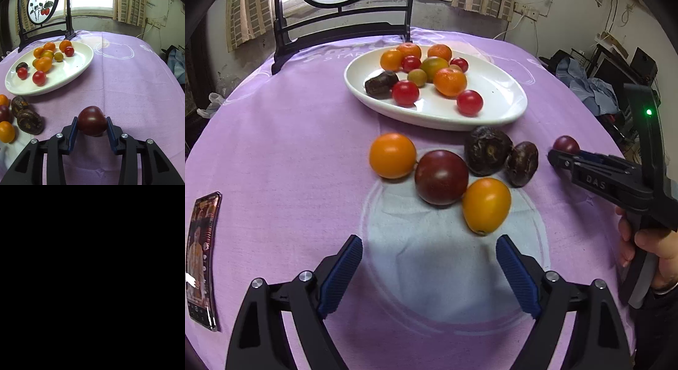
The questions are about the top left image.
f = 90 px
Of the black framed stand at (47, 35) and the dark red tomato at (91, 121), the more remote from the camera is the black framed stand.
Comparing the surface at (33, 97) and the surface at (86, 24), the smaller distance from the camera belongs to the surface at (33, 97).
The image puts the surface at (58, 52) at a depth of 10.6 inches.
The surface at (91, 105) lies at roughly 5.7 inches from the camera.
